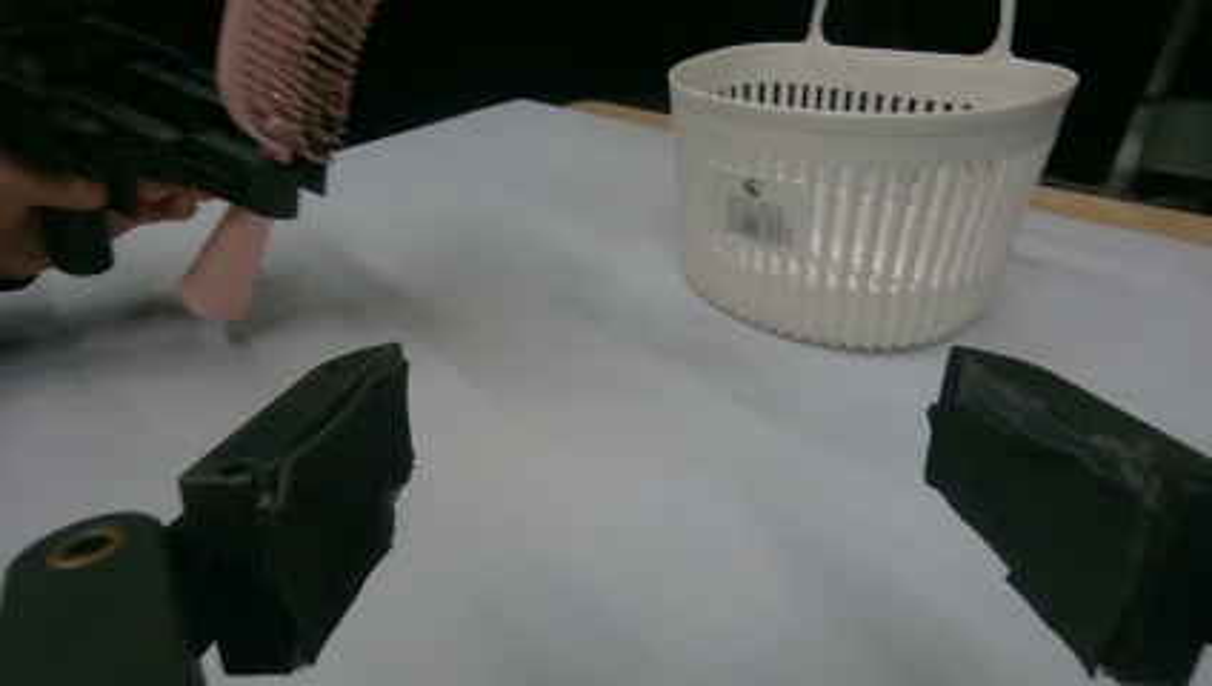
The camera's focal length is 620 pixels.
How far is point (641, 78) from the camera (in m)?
1.497
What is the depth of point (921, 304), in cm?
25.0
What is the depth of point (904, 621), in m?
0.166
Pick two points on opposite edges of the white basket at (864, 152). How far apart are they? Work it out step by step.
Actual size ≈ 14.1 cm
Edges: (678, 174), (1039, 174)
Size in pixels = 1039 - 678 = 361 px
